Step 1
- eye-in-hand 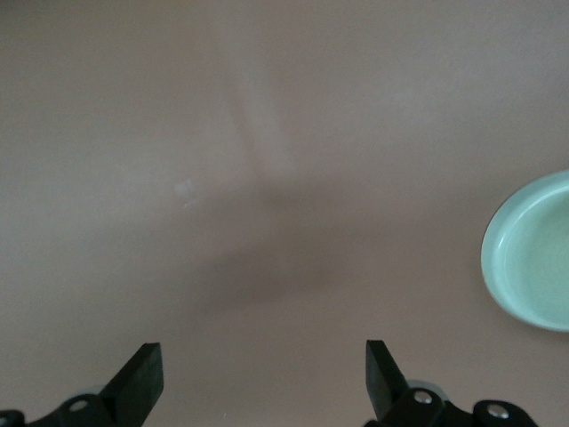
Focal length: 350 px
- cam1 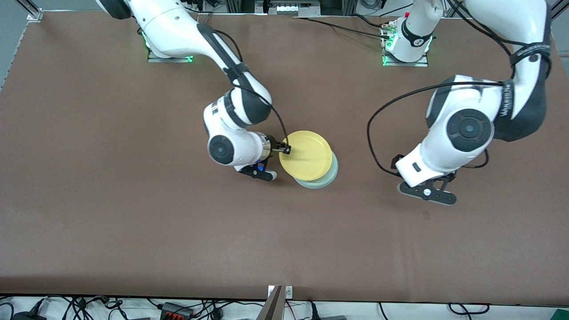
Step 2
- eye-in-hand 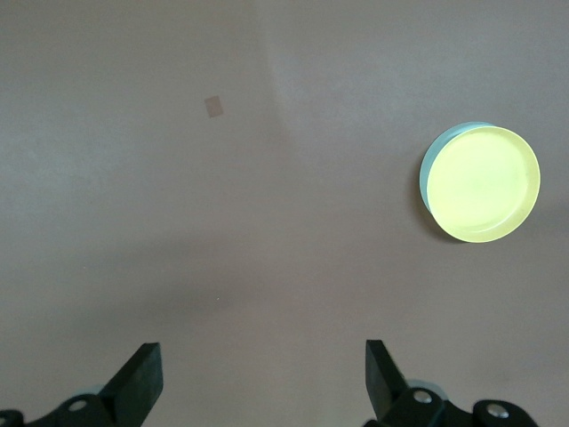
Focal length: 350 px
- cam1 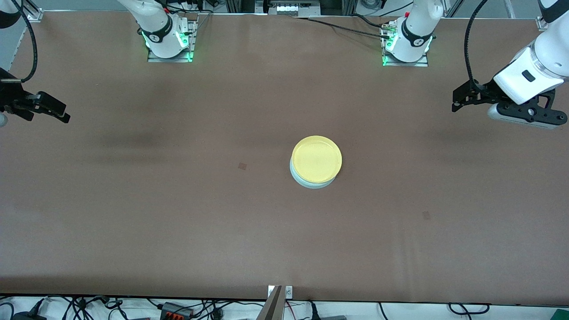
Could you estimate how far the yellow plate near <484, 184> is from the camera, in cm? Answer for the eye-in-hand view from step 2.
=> 57.4 centimeters.
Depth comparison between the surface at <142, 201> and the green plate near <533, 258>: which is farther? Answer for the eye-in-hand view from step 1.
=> The surface at <142, 201>.
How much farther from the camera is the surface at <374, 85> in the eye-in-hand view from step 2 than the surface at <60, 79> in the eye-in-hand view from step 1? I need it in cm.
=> 13.4 centimeters.
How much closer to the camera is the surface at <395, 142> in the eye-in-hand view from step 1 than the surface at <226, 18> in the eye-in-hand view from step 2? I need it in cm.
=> 14.7 centimeters.
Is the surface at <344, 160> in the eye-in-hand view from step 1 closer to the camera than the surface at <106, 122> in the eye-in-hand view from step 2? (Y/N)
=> Y.
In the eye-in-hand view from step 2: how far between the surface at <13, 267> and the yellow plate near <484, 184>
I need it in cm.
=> 80.3 centimeters.
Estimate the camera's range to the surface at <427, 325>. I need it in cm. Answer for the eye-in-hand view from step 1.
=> 41.6 centimeters.
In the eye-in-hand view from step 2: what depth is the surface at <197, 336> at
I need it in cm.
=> 60.4 centimeters.
